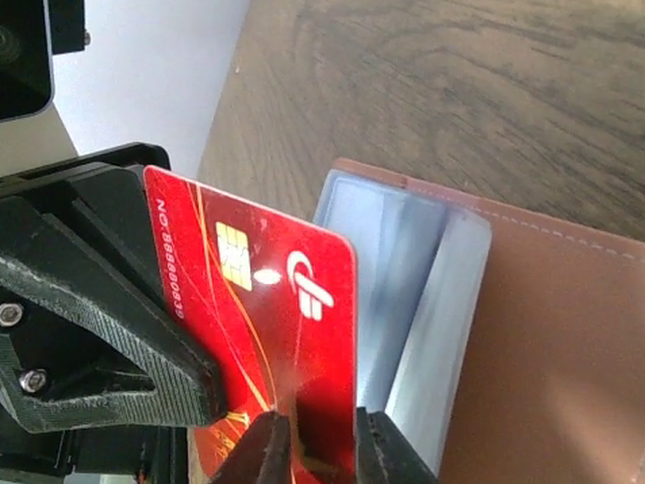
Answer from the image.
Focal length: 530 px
(1) which one is more distant pixel (250, 477) or the red credit card at (244, 281)
Solution: The red credit card at (244, 281), it's more distant.
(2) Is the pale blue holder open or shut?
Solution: Open
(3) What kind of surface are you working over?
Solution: It's a brown wood-grain surface with a stitched brown mat on it.
(4) Which one is more in the foreground, pixel (248, 480) or pixel (116, 226)?
Solution: Pixel (248, 480), I think.
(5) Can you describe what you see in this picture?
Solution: My black gripper is holding a red chip card next to a pale blue card holder, which rests on a brown mat with stitched edges on a wood-grain surface.
